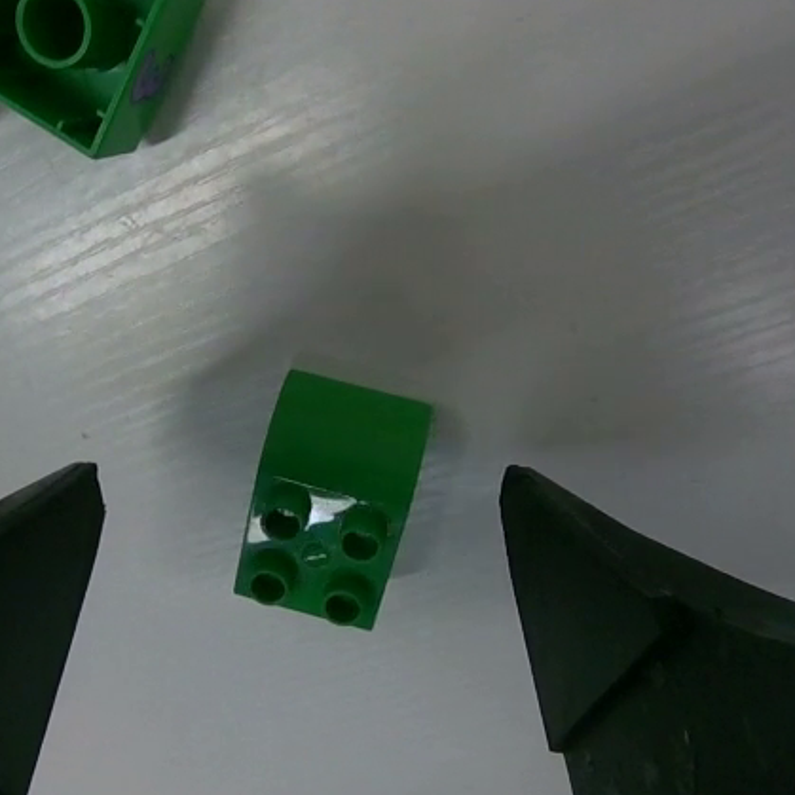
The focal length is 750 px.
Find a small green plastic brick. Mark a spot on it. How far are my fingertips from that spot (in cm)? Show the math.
Where the fingertips would meet: at (298, 487), depth ~ 14.9 cm
Small green plastic brick: at (342, 454), depth ~ 15.1 cm
Forward = object depth - fingertip depth = 15.1 - 14.9 = 0.2 cm
Right of the fingertips ~ 0.9 cm
Down from the fingertips ~ -0.6 cm
Straight-line distance = sqrt(forward**2 + right**2 + down**2) = sqrt(0.2**2 + 0.9**2 + (-0.6)**2) = 1.1 cm
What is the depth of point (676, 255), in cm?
14.2
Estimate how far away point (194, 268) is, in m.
0.158
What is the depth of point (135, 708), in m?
0.206
